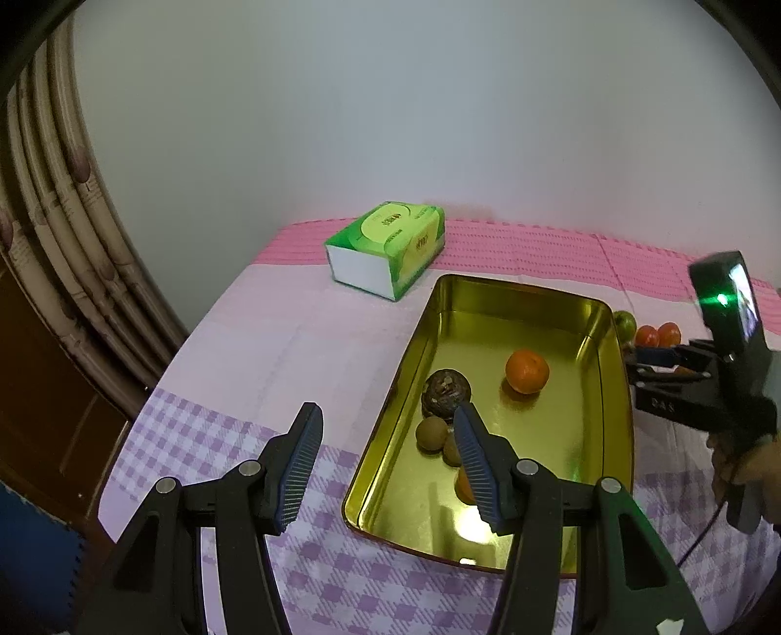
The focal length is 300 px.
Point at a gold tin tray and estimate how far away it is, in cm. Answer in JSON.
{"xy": [576, 426], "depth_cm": 20.4}
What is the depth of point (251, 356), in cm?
30.6
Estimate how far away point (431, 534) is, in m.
0.169
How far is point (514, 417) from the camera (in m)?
0.222
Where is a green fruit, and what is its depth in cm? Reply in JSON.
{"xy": [625, 320], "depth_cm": 23.3}
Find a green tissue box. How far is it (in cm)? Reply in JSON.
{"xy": [386, 247], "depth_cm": 30.4}
